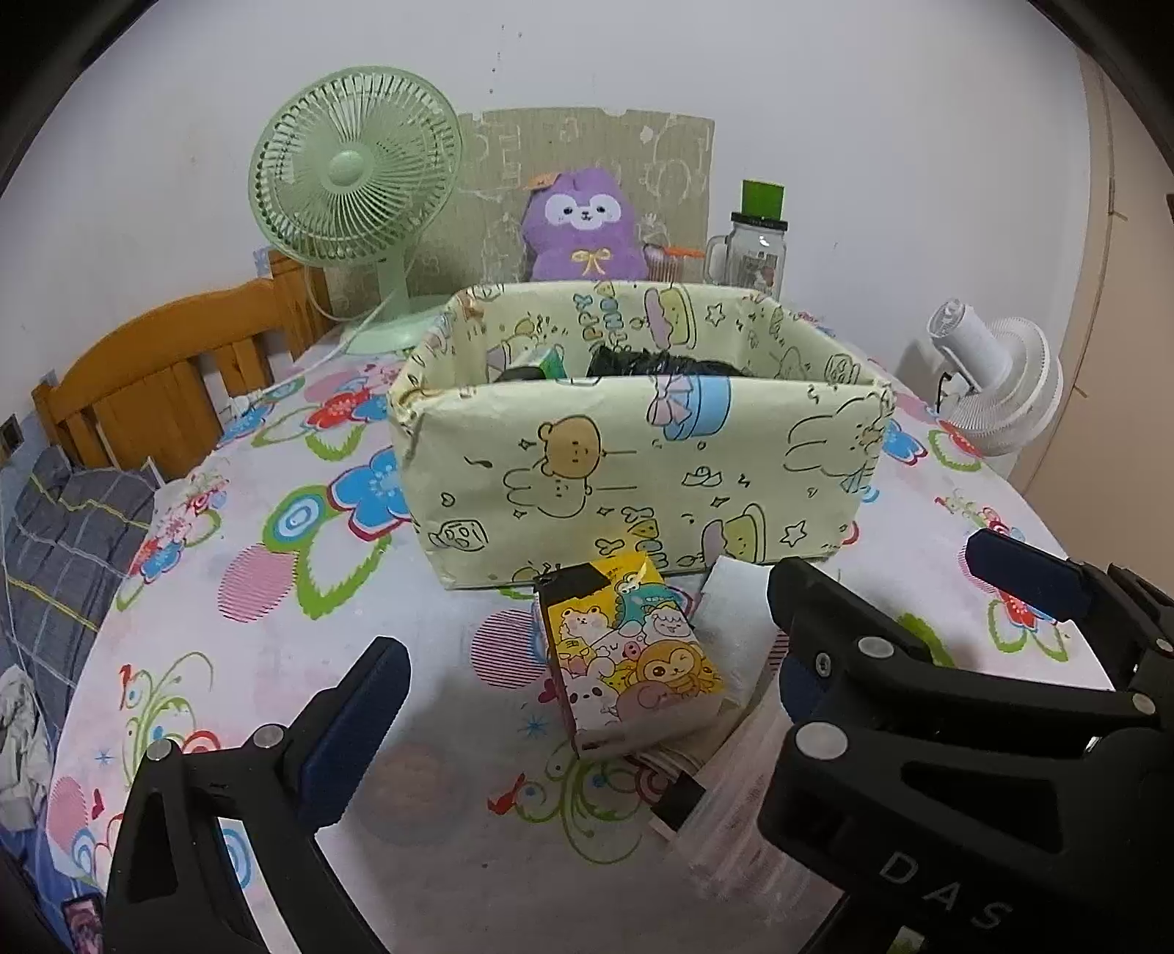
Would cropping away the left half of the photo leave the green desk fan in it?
no
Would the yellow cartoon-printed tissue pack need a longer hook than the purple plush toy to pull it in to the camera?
no
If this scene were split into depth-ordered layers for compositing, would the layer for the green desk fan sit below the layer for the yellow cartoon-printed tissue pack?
yes
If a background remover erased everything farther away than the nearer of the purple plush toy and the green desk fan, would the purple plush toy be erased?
yes
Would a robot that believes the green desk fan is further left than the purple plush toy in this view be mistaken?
no
